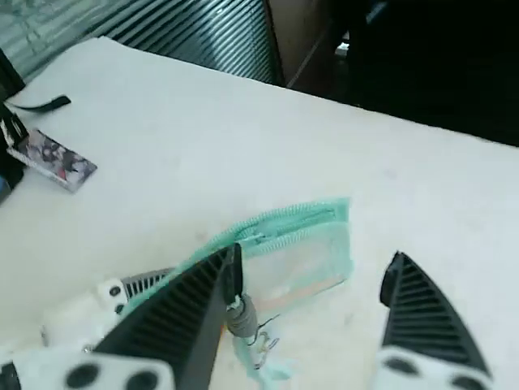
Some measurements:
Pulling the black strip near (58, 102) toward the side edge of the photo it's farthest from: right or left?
right
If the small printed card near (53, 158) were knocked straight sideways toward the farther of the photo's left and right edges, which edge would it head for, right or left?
right
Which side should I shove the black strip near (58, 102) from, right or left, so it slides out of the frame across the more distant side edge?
left
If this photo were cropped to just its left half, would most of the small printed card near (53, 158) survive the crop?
yes
